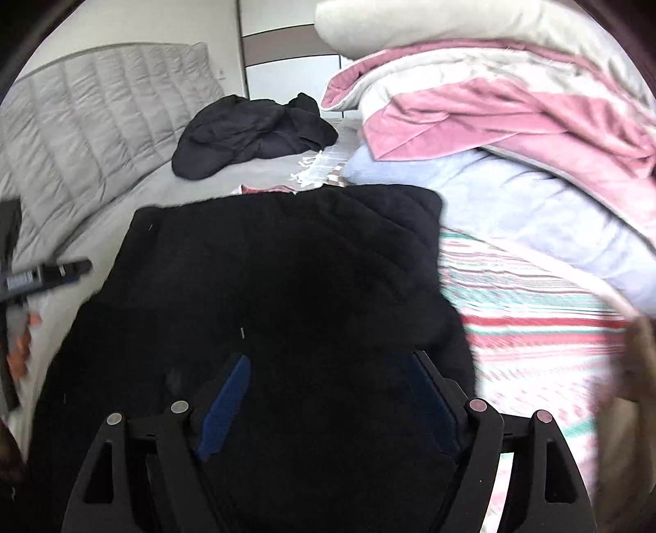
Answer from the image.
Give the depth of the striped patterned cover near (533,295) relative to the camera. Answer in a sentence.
It's roughly 258 mm from the lens.
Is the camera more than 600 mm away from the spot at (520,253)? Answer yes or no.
No
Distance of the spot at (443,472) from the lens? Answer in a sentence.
It's roughly 135 mm from the lens.
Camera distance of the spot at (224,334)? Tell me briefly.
Roughly 242 mm.
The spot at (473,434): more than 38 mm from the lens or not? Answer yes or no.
Yes
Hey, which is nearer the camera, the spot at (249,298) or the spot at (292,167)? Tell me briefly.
The spot at (249,298), by the look of it.
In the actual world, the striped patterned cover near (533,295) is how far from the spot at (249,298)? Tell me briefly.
Around 364 mm.
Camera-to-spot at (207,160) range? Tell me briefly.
616 mm or so.
